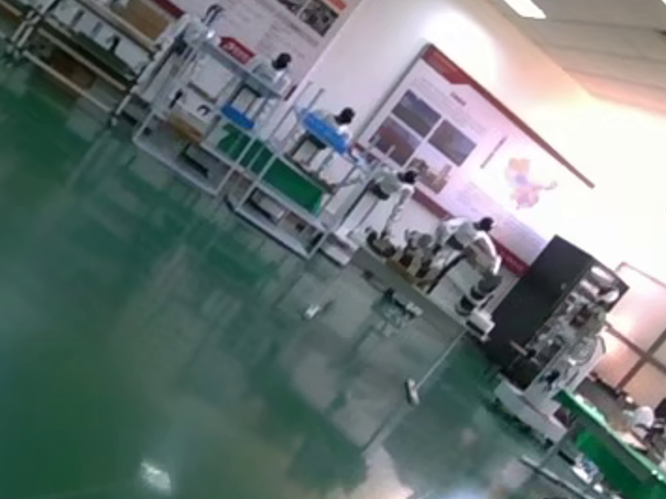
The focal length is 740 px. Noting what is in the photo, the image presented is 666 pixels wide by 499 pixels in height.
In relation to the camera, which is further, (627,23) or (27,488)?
(627,23)

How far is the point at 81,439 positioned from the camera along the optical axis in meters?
2.13

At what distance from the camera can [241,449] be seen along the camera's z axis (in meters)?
2.83

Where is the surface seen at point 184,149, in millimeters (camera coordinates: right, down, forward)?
(-1465, -991, 7145)

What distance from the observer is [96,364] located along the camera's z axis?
2606mm

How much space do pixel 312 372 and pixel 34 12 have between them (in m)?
4.15

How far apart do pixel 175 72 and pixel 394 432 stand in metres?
4.17

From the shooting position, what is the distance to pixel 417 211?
8.40 metres

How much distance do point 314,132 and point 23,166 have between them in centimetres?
356.8

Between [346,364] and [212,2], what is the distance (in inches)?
179.04

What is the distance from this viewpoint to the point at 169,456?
2414 millimetres

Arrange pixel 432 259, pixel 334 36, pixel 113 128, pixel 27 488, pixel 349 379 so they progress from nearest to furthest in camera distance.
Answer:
pixel 27 488 < pixel 349 379 < pixel 432 259 < pixel 113 128 < pixel 334 36

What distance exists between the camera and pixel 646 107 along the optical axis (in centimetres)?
892.1

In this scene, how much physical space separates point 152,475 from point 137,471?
0.190ft

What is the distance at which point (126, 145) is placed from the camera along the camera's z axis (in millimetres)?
6091

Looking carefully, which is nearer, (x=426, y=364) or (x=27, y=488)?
(x=27, y=488)

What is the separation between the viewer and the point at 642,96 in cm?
866.2

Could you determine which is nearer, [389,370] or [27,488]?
[27,488]

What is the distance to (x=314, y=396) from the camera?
3.92m

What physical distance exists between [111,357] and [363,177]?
17.061 ft

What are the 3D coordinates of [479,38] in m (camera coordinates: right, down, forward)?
(1.653, -2.406, 8.482)

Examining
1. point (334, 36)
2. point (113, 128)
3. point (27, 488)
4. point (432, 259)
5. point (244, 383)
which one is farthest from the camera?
point (334, 36)

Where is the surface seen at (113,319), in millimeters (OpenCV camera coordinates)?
(-918, 295, 3023)
